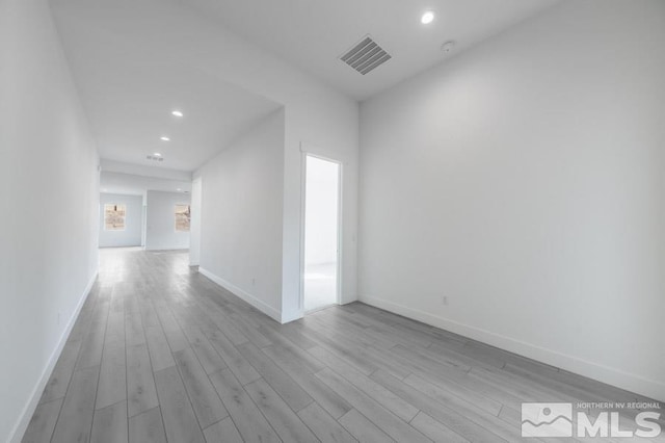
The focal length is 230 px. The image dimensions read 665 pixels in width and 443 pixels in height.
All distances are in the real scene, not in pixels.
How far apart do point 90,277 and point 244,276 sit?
11.1 ft

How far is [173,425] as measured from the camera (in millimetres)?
1428

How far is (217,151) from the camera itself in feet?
16.3

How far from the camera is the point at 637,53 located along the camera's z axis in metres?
1.83

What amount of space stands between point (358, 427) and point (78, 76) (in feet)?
13.9

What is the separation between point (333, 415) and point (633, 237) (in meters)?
2.69

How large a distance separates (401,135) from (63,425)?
4.13 meters

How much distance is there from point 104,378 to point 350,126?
4.08 m

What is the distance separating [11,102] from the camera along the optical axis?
1259mm

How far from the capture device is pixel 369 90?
3564 mm

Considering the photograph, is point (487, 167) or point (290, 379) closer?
point (290, 379)

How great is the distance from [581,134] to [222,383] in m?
3.74

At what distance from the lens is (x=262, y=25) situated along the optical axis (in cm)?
241

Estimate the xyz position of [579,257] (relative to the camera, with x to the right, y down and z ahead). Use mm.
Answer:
(2200, 320, 2029)

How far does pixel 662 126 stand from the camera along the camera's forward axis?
174 centimetres

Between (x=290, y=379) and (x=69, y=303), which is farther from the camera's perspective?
(x=69, y=303)

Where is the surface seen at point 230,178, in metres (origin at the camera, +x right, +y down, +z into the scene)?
(-2.01, -0.85, 4.48)

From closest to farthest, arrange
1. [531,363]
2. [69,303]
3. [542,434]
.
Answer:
[542,434]
[531,363]
[69,303]

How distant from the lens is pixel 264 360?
215 cm

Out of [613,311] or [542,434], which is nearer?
[542,434]

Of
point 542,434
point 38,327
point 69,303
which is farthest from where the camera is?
point 69,303

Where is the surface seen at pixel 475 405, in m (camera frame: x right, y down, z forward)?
(1.03, 1.32, 1.64)

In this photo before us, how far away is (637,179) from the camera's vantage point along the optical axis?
1.81 meters
